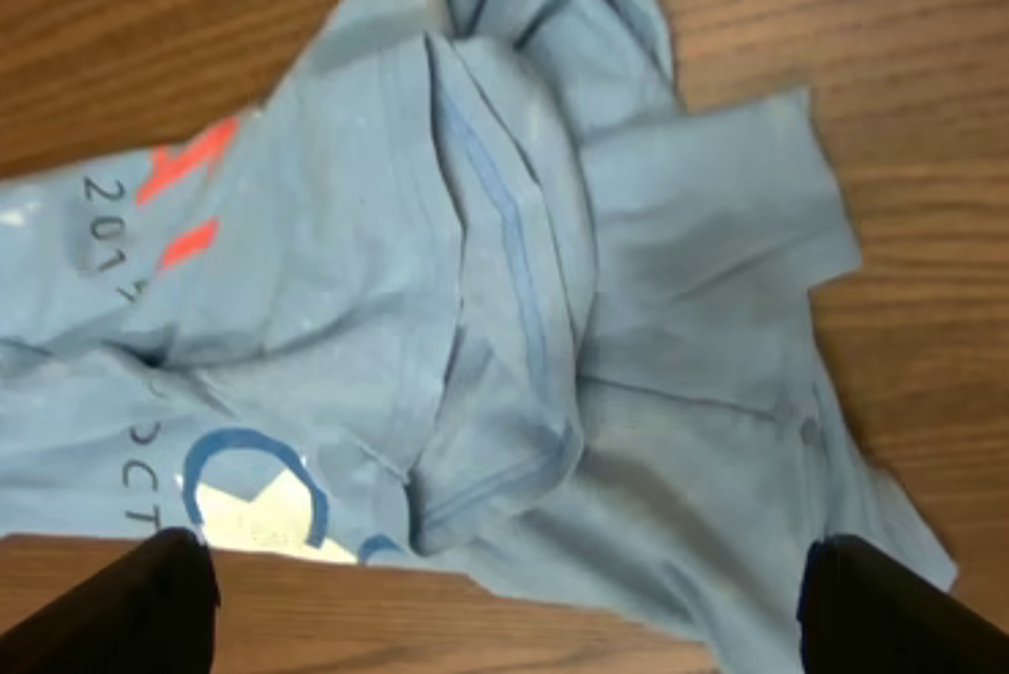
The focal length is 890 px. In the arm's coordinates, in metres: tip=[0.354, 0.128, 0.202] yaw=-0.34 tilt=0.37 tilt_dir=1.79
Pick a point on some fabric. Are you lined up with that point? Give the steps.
Fabric: at (394, 328)
Going straight down, the gripper lands at: (631, 297)
Error right in the picture ≈ -0.074 m
Error up in the picture ≈ -0.010 m
Picture right, in the arm's axes = (cos(yaw), sin(yaw)) = (cos(-0.34), sin(-0.34)) = (0.943, -0.333)
Picture up, in the arm's axes = (-sin(yaw), cos(yaw)) = (0.333, 0.943)
Move = error right × picture right + error up × picture up = -0.074 × (0.943, -0.333) + (-0.010) × (0.333, 0.943) = (-0.073, 0.015) m
New position = tip + move = (0.354, 0.128) + (-0.073, 0.015) = (0.281, 0.143) m
Distance to move = √((-0.073)² + 0.015²) = 0.075 m
Lined up (within 0.02 m)? 0.075 ≥ 0.02, so no
